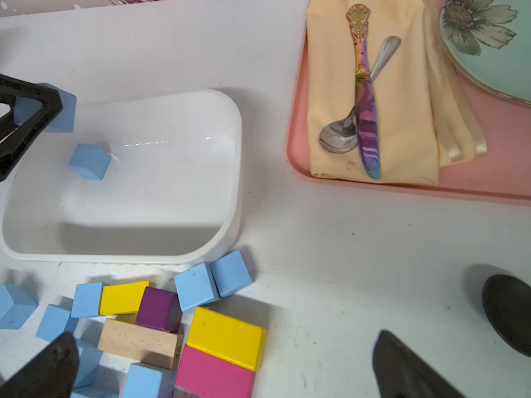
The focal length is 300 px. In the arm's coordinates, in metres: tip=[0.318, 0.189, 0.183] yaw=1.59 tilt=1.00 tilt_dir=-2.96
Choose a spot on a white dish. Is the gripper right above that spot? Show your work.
White dish: pixel (126, 257)
Going straight down, the gripper lands at: (277, 355)
Error right in the image: about -0.110 m
Error up in the image: about 0.062 m
Image right, in the arm's axes = (cos(yaw), sin(yaw)) = (cos(1.59), sin(1.59)) = (-0.019, 1.000)
Image up, in the arm's axes = (-sin(yaw), cos(yaw)) = (-1.000, -0.019)
Move = error right * image right + error up * image up = -0.110 * (-0.019, 1.000) + 0.062 * (-1.000, -0.019) = (-0.060, -0.111) m
Target = tip + move = (0.318, 0.189) + (-0.060, -0.111) = (0.258, 0.078) m
Length of the move = sqrt((-0.060)^2 + (-0.111)^2) = 0.126 m
Lined up (within 0.02 m)? 0.126 >= 0.02, so no
